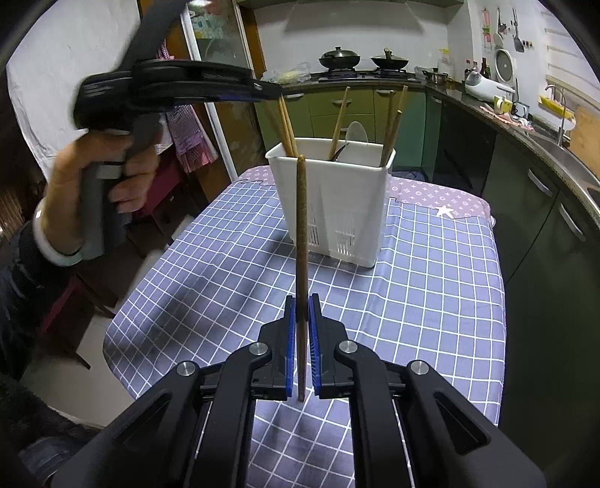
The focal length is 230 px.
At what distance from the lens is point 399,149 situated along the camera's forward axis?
62.06 inches

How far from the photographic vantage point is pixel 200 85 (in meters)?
0.11

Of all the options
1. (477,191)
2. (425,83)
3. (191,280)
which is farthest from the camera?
(425,83)

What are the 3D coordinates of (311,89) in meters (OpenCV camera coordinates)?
(0.095, -1.107, 1.344)

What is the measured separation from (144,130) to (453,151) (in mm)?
1416

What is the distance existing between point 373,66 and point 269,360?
2.25 m

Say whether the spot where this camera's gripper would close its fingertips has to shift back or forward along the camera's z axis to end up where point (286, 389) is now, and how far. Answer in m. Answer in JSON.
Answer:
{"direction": "back", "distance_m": 0.062}

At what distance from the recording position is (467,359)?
19.4 centimetres

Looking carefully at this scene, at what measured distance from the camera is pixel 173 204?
1.40 metres

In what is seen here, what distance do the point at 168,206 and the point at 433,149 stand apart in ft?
6.13

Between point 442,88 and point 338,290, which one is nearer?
point 338,290

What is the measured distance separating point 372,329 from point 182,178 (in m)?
1.55

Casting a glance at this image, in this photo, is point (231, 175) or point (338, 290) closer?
point (338, 290)

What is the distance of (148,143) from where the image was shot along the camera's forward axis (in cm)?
13.4

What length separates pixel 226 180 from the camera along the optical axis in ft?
4.59

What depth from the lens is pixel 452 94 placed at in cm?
91.9

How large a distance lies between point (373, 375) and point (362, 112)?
1.74m

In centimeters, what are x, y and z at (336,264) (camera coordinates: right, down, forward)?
(5.6, 2.5, 32.9)

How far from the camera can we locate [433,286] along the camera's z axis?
10.76 inches

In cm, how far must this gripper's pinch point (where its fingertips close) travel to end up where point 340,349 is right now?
5.4

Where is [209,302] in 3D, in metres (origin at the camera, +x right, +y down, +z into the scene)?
(-0.132, 0.081, 0.320)

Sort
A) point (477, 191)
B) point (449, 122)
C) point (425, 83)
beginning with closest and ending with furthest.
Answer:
point (477, 191) → point (449, 122) → point (425, 83)

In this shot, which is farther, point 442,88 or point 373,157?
point 442,88

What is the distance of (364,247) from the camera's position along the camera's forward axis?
11.32 inches

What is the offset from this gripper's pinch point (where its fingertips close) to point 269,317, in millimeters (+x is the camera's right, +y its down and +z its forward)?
(-37, 54, 161)

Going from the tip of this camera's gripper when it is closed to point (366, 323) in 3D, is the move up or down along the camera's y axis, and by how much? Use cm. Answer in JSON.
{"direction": "down", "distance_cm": 5.5}

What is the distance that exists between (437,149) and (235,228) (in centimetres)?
147.3
